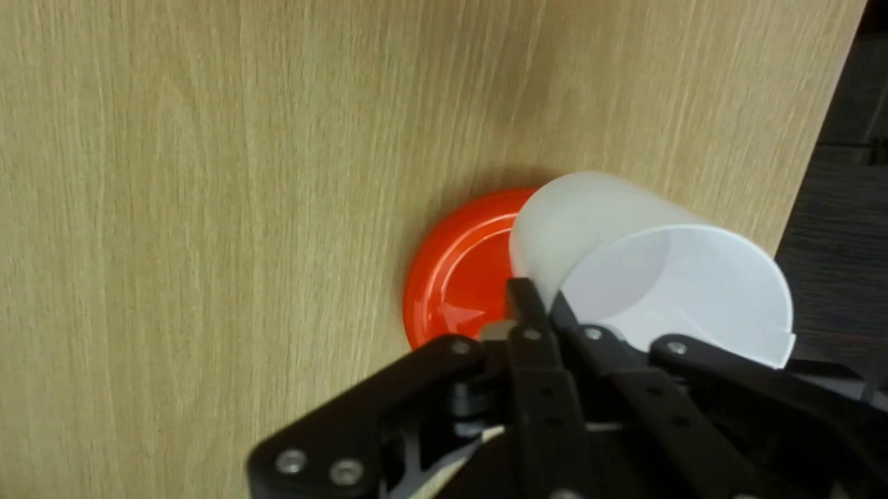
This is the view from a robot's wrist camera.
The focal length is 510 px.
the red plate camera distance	28.6 cm.
